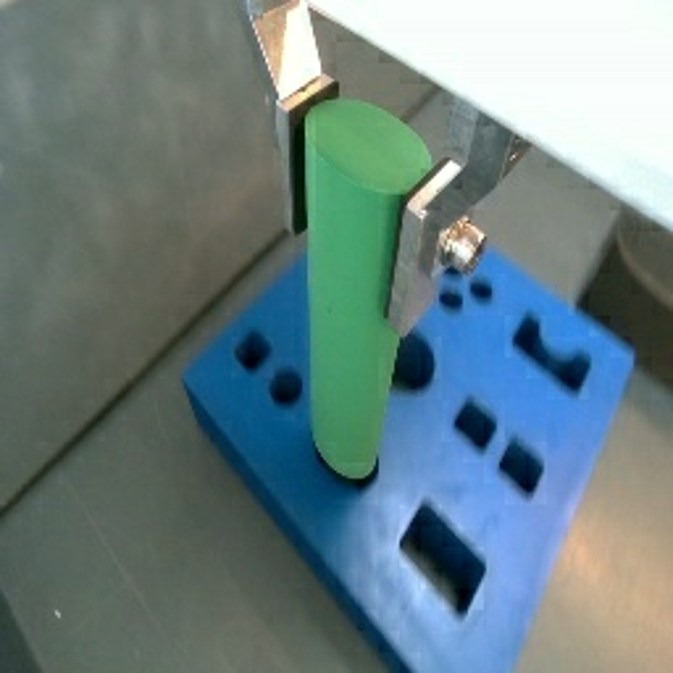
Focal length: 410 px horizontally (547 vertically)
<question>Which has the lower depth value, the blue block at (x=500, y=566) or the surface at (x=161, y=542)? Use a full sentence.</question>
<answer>Of the blue block at (x=500, y=566) and the surface at (x=161, y=542), the lower depth value goes to the blue block at (x=500, y=566).</answer>
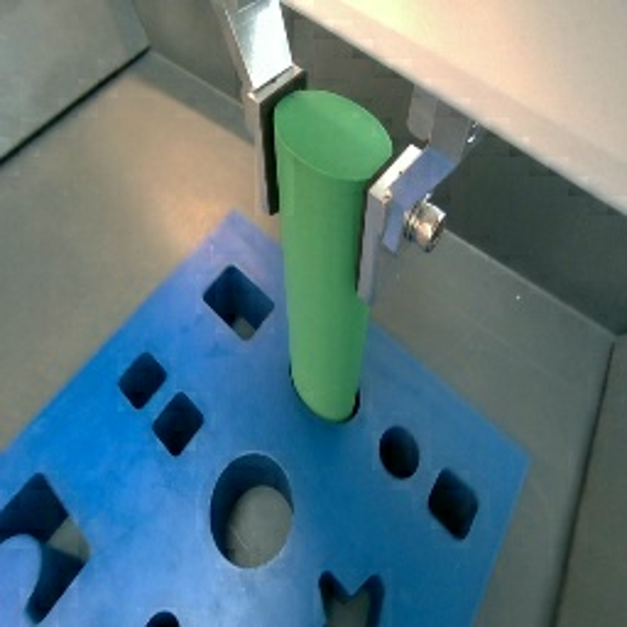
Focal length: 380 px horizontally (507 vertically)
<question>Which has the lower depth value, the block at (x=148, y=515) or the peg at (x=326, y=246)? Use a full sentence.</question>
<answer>Of the block at (x=148, y=515) and the peg at (x=326, y=246), the lower depth value goes to the peg.</answer>
